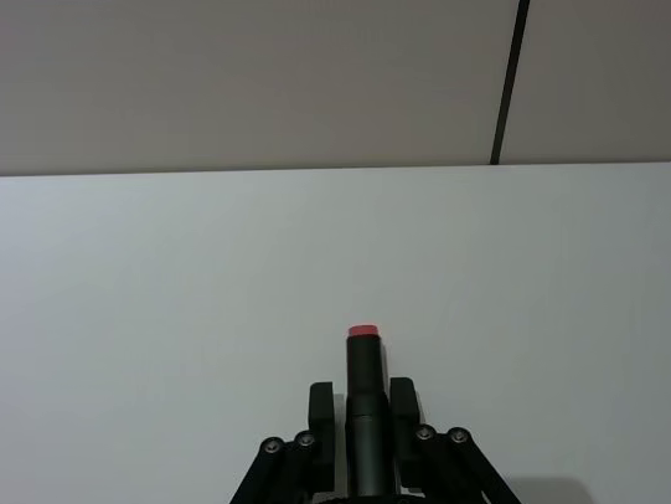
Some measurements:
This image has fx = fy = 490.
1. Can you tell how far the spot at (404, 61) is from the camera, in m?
about 0.218 m
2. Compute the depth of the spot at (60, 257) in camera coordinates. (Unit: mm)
about 251 mm
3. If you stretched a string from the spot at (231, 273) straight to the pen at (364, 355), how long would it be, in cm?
about 9.1 cm
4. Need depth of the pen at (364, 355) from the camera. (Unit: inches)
about 6.6 in
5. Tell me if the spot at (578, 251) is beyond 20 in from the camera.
no
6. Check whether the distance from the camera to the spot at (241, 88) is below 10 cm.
no
